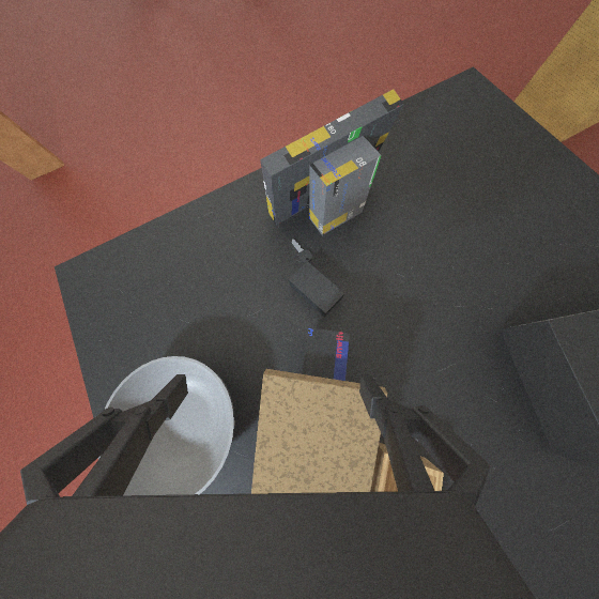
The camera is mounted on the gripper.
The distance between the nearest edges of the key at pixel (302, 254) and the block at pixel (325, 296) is 0.008 m.
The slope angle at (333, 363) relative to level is 0°.
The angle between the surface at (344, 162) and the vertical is 90°.
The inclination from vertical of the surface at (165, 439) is 84°.
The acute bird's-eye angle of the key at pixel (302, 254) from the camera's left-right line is 56°.
